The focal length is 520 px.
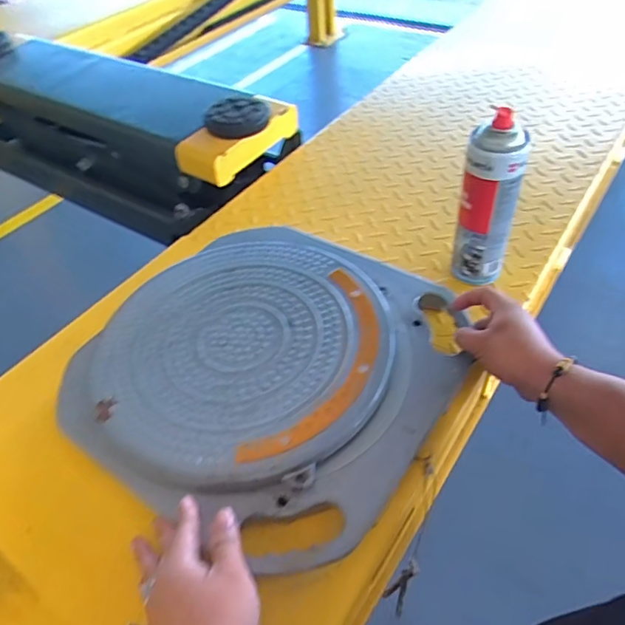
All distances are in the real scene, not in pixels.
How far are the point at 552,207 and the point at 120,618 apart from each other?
2.449 feet

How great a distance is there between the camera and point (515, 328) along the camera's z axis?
20.43 inches

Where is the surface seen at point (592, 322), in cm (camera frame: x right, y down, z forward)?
(107.8, 3.8, 198.9)

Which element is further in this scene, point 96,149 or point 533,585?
point 533,585

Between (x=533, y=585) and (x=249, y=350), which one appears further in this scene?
(x=533, y=585)

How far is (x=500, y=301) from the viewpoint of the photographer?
0.55 m

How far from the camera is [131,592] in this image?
1.501 ft

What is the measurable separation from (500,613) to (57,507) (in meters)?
1.11

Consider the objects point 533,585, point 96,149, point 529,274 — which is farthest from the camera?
point 533,585

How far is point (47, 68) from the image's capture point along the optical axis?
47.17 inches

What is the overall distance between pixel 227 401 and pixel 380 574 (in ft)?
0.73

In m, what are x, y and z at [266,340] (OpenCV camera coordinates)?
(-0.051, 0.031, 0.570)

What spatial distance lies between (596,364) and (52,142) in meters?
1.96

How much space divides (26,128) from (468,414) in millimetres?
1148

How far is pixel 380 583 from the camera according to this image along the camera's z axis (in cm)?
48.9

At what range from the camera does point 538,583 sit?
1.23m

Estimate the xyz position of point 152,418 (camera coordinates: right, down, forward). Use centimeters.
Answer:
(-16.1, 10.6, 51.8)

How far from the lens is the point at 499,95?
0.99 m

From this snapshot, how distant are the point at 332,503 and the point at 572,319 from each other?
71.39 inches

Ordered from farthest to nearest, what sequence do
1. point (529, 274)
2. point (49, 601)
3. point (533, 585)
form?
point (533, 585)
point (529, 274)
point (49, 601)

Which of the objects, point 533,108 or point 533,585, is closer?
point 533,108

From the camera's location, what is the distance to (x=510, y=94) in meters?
1.00

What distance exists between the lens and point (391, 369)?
546 millimetres
